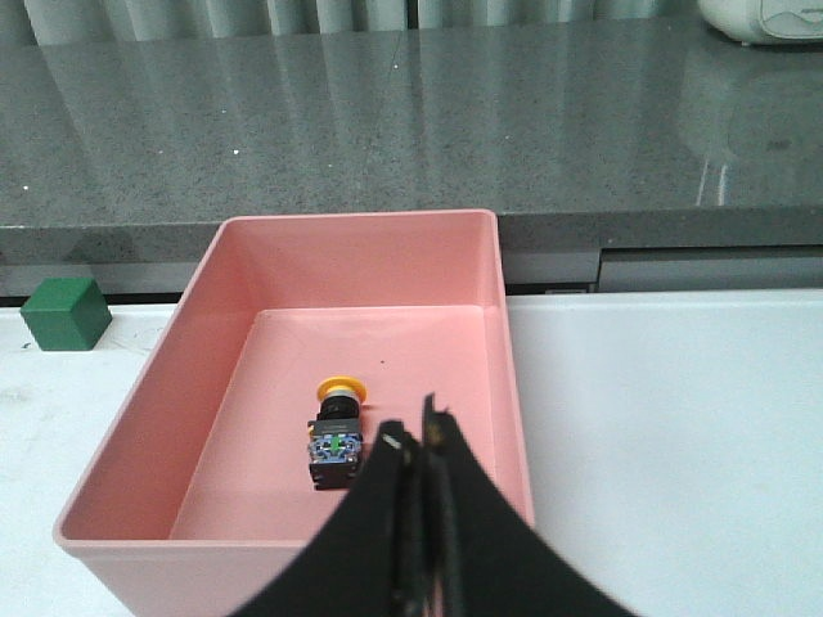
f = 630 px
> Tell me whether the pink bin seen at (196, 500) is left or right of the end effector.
left
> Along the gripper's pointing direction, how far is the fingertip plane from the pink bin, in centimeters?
26.2
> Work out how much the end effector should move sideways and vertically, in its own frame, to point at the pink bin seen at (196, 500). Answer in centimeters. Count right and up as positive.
[-15.0, -21.7]
